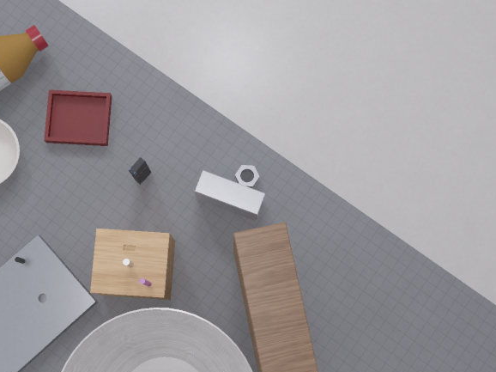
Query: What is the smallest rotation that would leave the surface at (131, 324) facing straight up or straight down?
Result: Approximately 63°
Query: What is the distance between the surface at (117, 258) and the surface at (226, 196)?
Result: Approximately 142 millimetres
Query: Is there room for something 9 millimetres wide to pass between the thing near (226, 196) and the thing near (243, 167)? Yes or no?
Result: No
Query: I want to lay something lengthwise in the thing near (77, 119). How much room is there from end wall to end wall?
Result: Approximately 67 millimetres
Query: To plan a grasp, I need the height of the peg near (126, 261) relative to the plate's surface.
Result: Approximately 34 millimetres
